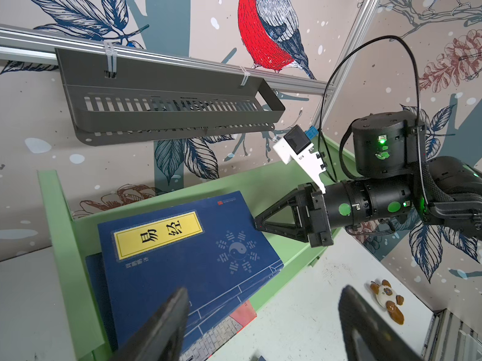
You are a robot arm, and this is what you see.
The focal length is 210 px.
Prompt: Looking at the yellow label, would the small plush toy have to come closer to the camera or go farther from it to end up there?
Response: closer

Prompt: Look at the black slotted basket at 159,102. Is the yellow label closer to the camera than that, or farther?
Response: closer

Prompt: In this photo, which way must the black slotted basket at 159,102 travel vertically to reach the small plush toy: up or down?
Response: down

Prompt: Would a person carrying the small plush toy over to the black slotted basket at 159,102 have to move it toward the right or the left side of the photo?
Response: left

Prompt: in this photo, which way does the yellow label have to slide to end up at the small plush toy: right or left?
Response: right

